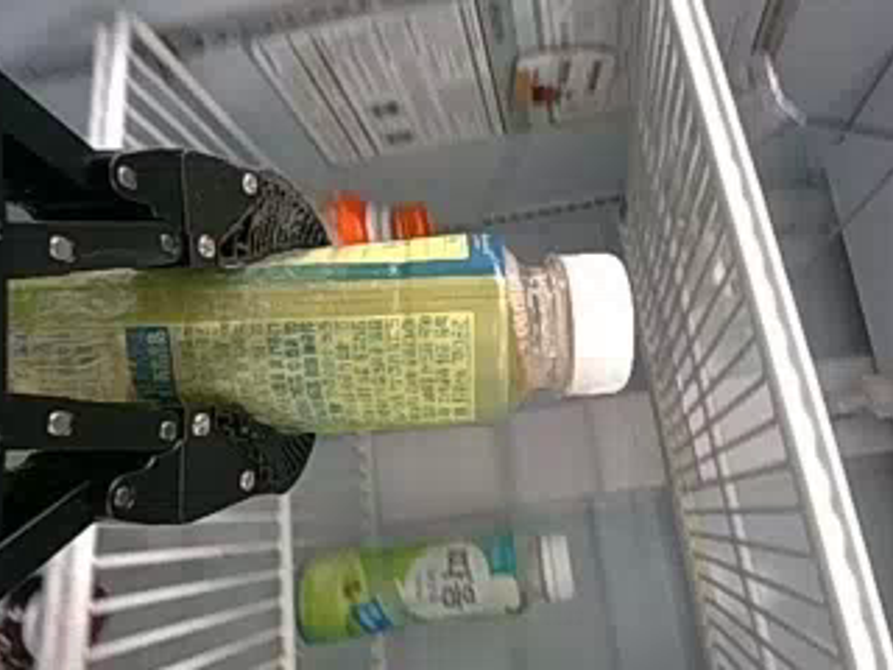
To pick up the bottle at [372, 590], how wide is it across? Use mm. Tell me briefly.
43mm

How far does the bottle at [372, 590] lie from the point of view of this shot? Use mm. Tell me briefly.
378mm or so.

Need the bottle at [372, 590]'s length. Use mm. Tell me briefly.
172mm or so.

